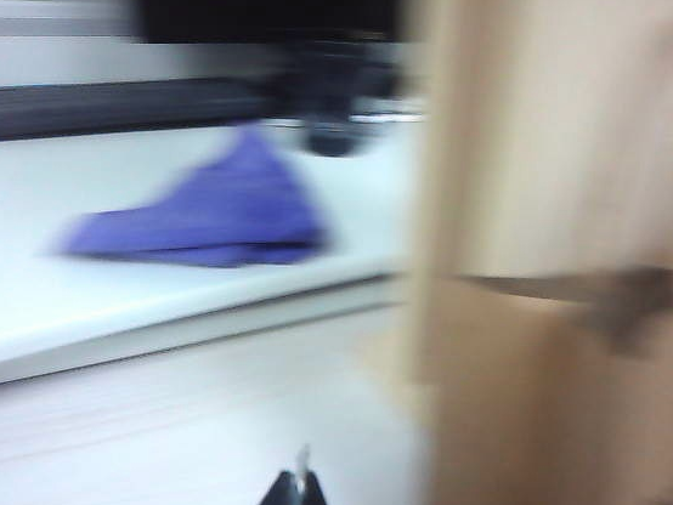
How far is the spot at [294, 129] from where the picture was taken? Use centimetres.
Approximately 62.5 cm.
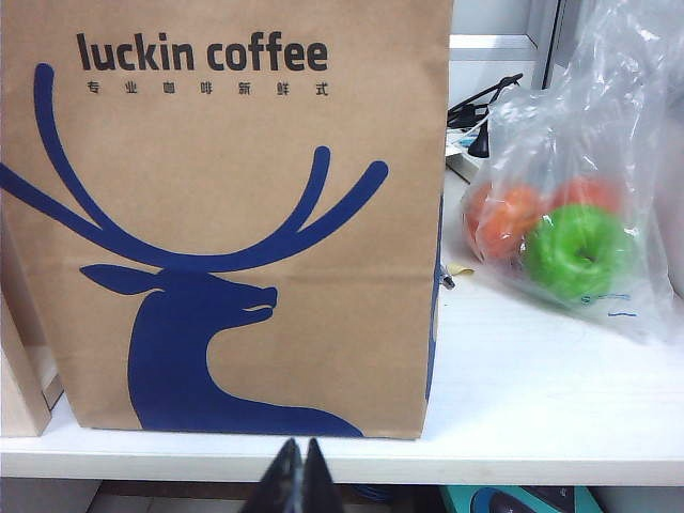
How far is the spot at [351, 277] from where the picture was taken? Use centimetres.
Approximately 23.8 cm.
